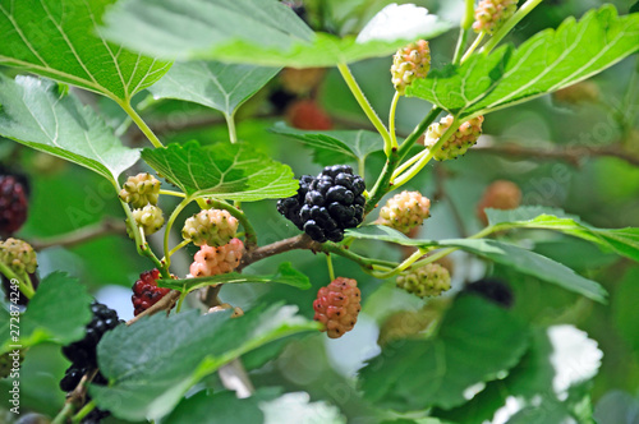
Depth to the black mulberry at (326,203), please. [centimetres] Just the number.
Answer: 23.1
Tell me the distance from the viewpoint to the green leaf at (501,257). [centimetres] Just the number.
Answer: 20.7
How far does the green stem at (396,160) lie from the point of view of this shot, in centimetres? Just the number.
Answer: 22.8
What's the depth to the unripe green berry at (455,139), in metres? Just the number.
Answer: 0.231
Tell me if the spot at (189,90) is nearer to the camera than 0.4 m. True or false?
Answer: True
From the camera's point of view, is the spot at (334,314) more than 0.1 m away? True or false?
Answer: True
